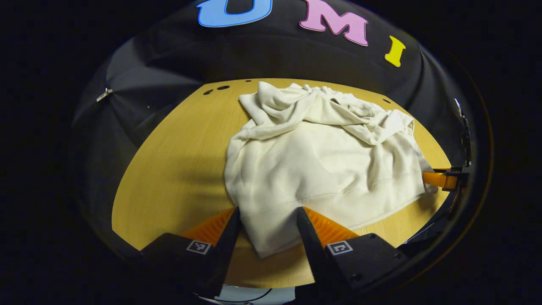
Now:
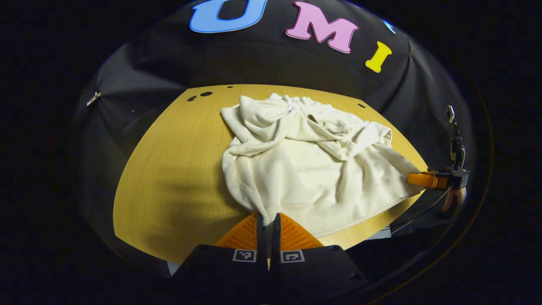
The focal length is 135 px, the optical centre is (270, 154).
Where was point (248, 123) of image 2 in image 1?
[265, 107]
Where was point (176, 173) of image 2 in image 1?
[184, 163]
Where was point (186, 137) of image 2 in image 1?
[199, 126]
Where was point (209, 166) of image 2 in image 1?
[220, 155]
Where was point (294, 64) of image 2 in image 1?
[312, 56]
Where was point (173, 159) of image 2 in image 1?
[183, 149]
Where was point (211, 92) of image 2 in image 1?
[228, 86]
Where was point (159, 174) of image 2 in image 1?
[166, 164]
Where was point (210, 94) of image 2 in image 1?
[227, 87]
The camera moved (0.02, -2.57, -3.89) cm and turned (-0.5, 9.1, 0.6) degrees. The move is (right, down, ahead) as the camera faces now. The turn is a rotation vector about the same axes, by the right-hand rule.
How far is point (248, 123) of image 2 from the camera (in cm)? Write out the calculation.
Match in image 1: (265, 107)
Lens distortion: too large to triangulate
Estimated depth ≈ 30.5 cm
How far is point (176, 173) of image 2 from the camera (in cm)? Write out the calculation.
Match in image 1: (184, 163)
Lens distortion: too large to triangulate
Estimated depth ≈ 21.9 cm
